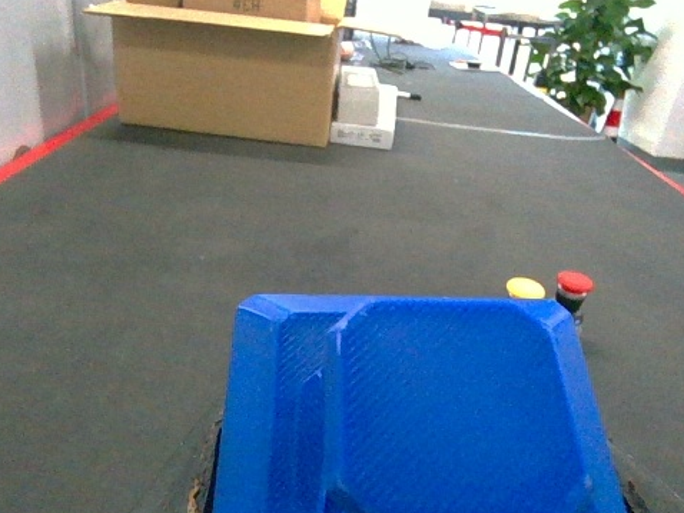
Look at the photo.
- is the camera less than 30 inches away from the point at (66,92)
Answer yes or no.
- no
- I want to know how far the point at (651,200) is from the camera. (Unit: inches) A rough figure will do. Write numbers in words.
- forty-six inches
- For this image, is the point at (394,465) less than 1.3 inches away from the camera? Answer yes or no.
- no
